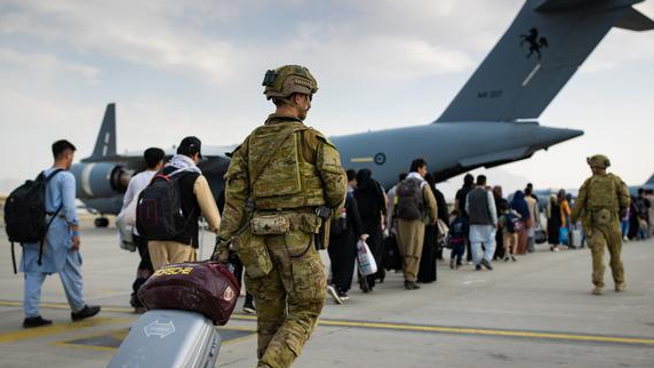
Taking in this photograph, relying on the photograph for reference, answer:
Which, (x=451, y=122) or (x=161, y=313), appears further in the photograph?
(x=451, y=122)

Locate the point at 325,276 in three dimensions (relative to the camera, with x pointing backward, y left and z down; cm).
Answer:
(-306, 1, 46)

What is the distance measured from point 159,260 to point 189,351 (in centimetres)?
273

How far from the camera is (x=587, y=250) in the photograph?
49.7 ft

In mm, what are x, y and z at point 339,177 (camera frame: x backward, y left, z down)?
(-3084, -61, -32)

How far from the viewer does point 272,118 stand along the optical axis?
3203 millimetres

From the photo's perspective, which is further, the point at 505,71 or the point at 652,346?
the point at 505,71

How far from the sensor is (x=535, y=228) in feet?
52.5

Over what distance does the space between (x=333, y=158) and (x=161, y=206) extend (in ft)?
7.49

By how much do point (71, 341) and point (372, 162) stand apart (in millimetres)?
12769

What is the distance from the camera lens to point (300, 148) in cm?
307

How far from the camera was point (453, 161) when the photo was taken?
16.1 meters

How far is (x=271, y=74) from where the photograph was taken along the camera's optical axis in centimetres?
321

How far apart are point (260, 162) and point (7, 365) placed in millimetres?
2694

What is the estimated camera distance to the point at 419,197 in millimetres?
8488

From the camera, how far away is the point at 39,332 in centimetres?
562

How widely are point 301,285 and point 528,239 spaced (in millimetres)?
13084

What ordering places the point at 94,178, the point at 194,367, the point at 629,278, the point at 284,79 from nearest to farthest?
the point at 194,367 < the point at 284,79 < the point at 629,278 < the point at 94,178

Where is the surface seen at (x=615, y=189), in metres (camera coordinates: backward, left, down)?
(-7.71, -3.66, 0.07)

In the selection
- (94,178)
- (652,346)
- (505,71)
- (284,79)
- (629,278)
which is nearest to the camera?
(284,79)

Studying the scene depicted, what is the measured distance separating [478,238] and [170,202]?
286 inches

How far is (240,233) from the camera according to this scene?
121 inches
